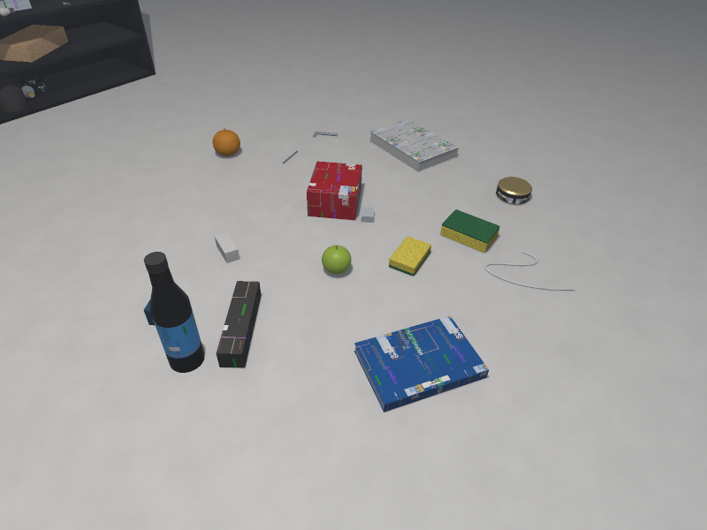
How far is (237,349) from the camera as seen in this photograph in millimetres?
823

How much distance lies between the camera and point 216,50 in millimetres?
2051

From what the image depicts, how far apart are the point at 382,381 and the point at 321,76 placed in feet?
4.62

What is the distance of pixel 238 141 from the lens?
136.3 cm

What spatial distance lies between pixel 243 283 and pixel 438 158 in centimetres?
70.5

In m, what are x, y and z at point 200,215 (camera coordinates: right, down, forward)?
(-0.368, -0.120, 1.174)

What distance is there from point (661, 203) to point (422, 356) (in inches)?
33.56

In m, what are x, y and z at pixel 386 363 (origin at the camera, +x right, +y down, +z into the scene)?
(0.056, 0.167, 0.829)

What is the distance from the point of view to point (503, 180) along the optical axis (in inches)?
49.53

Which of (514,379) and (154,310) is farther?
(514,379)

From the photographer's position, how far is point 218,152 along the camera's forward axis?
1360 millimetres

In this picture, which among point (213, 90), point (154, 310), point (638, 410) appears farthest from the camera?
point (213, 90)

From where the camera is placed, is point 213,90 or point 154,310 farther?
point 213,90

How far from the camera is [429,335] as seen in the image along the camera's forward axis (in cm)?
87.8

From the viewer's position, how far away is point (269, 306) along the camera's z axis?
95.2 centimetres

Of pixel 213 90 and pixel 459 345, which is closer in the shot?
pixel 459 345

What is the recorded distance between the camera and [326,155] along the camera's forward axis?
1.41 meters

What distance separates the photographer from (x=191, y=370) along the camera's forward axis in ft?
2.73

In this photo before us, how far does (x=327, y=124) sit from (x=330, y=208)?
1.655ft

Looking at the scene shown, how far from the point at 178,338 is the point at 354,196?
52.6 cm

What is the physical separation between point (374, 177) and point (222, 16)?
165.9 cm

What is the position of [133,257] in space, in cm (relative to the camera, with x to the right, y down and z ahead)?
(-47.4, -1.6, 105.2)

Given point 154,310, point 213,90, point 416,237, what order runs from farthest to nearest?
point 213,90 > point 416,237 > point 154,310
